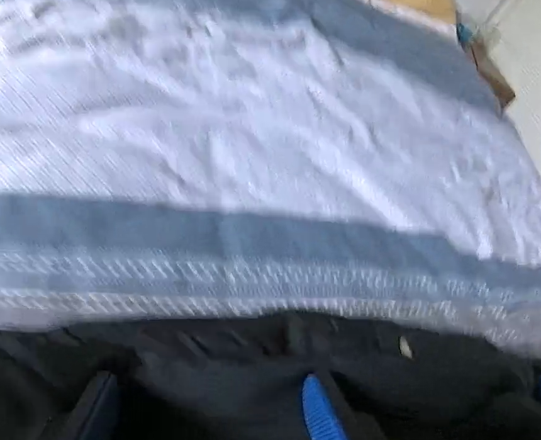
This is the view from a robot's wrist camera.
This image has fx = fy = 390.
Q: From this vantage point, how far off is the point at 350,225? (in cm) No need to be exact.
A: 32 centimetres
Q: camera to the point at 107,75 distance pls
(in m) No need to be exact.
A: 0.31 metres
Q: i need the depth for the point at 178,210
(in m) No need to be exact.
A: 0.27 metres
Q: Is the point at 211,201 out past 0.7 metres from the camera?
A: no
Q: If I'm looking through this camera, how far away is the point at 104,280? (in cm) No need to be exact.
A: 22 centimetres
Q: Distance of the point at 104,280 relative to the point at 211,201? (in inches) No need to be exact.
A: 4 inches
